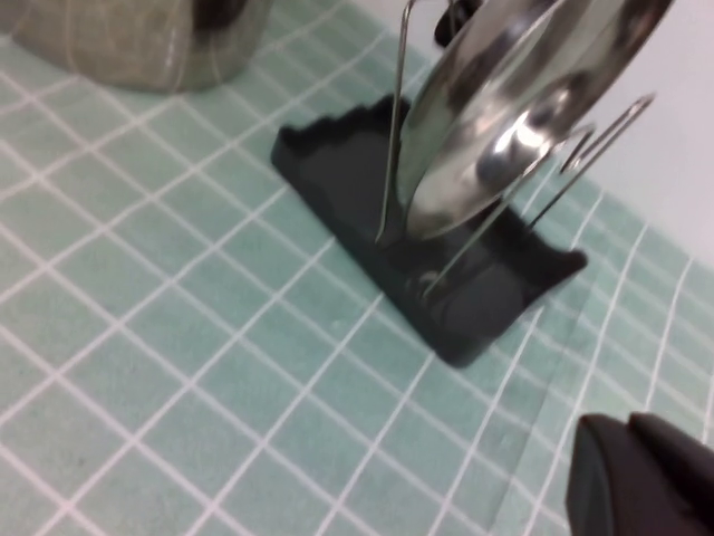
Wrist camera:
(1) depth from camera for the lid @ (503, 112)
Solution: Maybe 44.8 cm.
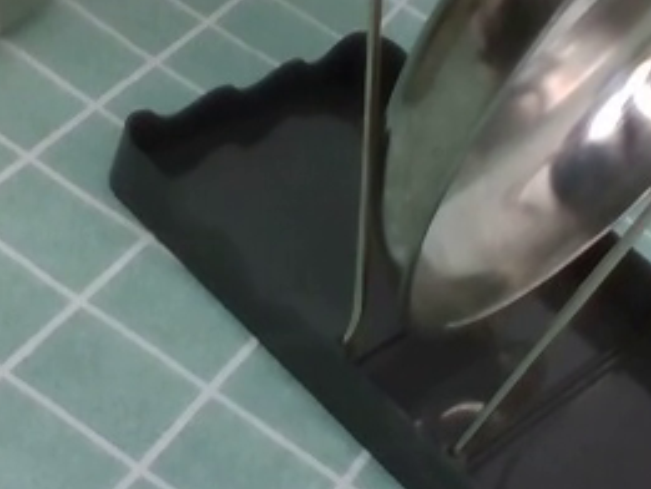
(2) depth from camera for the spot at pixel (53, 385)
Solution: Maybe 43.1 cm.
